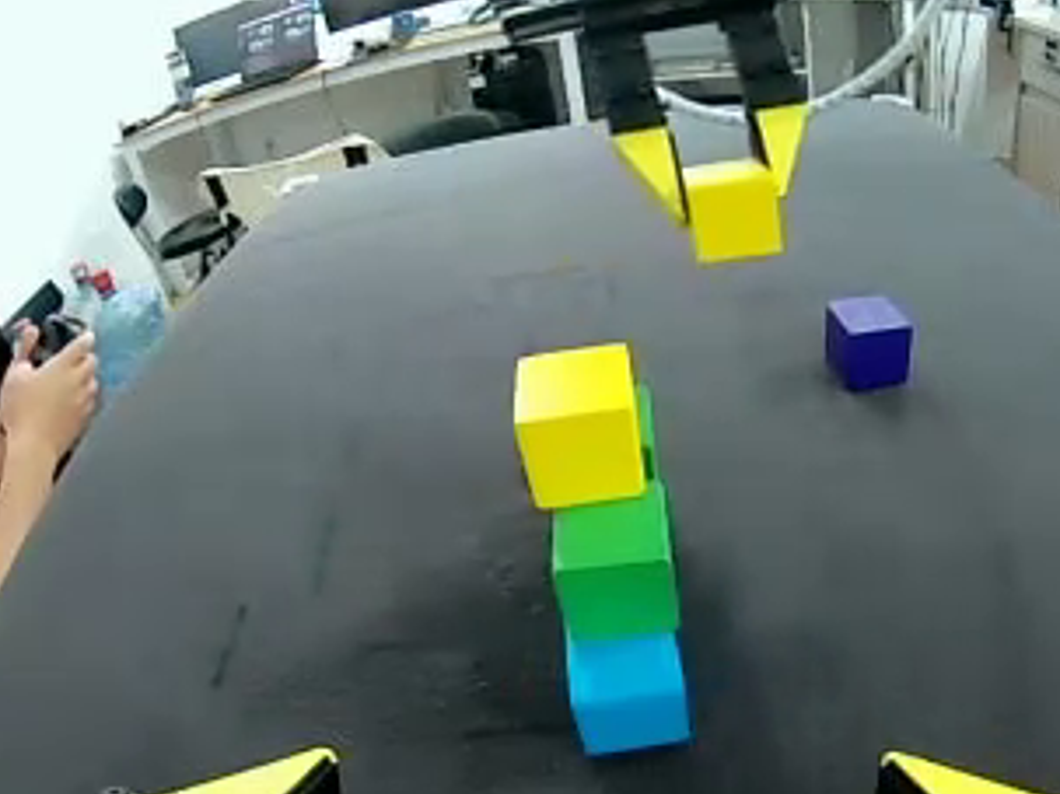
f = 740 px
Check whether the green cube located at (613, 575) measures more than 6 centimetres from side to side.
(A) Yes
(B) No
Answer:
B
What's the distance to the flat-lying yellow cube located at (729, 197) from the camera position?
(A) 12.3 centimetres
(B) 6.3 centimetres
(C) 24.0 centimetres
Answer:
C
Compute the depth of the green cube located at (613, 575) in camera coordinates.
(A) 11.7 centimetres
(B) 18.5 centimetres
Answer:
B
